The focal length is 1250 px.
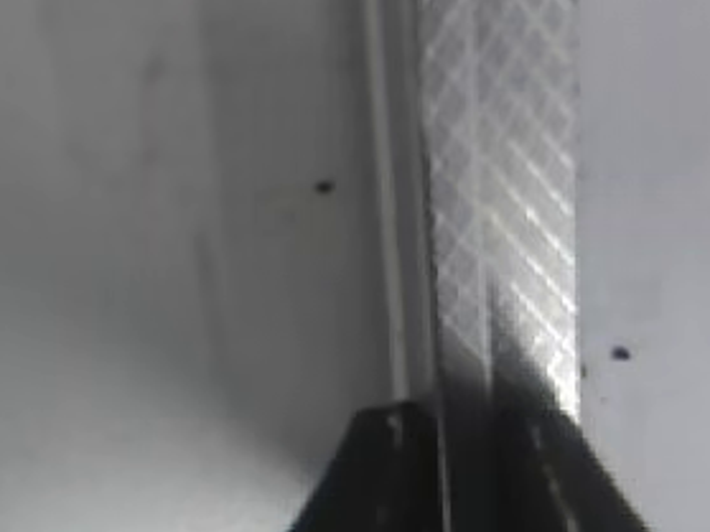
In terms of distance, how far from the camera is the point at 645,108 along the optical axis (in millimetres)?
121

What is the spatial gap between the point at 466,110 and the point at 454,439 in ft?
0.10

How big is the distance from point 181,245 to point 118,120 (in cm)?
1.3

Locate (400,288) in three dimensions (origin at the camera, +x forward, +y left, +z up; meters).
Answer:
(0.122, -0.004, -0.002)

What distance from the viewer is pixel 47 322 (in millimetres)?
116

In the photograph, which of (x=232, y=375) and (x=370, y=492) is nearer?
(x=370, y=492)

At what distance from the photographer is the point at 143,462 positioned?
0.12 m

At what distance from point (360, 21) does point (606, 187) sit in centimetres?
3.0

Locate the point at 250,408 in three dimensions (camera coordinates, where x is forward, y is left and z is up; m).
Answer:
(0.125, 0.010, -0.014)

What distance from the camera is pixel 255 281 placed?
120 mm

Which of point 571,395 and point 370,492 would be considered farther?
point 571,395

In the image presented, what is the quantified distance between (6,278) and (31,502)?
2.3 cm

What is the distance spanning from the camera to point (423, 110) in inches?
4.37

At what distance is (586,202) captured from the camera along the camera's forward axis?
0.403 ft

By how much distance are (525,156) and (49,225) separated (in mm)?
43

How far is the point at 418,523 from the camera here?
0.348 ft

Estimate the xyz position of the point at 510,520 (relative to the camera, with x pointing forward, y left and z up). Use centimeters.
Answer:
(10.6, -1.3, -2.1)

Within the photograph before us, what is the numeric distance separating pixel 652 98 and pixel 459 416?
0.04m

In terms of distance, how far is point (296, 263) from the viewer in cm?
12.0

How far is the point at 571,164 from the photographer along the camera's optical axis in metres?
0.12
